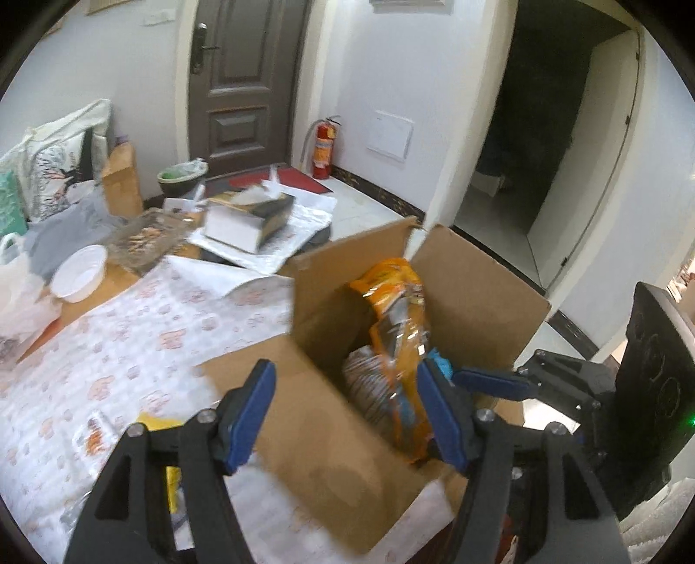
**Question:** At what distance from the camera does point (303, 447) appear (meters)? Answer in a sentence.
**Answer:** The camera is separated from point (303, 447) by 0.129 m.

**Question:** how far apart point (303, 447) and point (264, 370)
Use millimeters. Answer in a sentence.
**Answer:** The real-world distance between point (303, 447) and point (264, 370) is approximately 61 mm.

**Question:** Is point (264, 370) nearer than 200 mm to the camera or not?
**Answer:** yes

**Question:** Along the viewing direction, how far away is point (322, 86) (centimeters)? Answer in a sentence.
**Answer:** From where the picture was taken, point (322, 86) is about 153.2 cm away.

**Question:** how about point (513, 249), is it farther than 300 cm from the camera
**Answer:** no

